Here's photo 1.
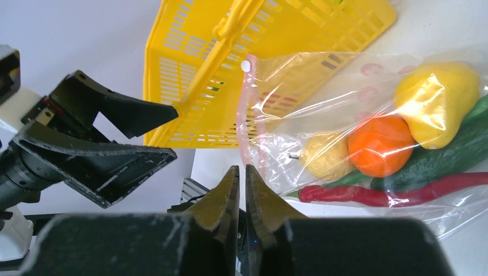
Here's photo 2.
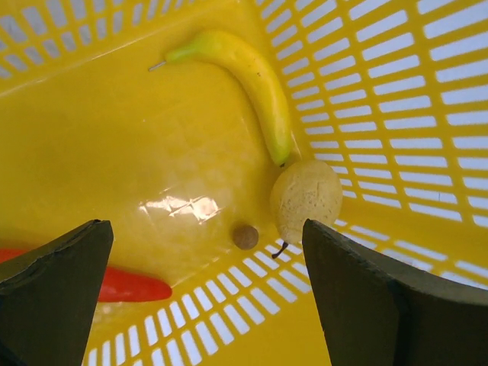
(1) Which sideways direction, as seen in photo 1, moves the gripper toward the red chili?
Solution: Right
